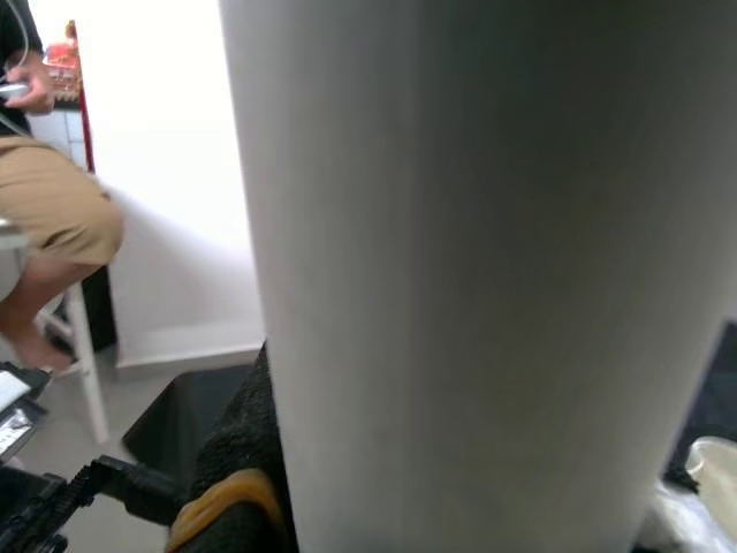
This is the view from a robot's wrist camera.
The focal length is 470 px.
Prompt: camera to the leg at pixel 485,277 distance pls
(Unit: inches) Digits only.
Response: 2.0

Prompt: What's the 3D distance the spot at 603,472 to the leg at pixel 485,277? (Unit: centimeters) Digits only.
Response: 3.4

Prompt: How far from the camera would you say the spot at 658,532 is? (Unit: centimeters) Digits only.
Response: 7.2

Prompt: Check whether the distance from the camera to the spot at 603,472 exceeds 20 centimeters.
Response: no

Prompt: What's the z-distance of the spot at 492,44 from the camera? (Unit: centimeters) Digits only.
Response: 4.4

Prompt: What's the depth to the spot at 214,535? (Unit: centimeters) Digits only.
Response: 6.0

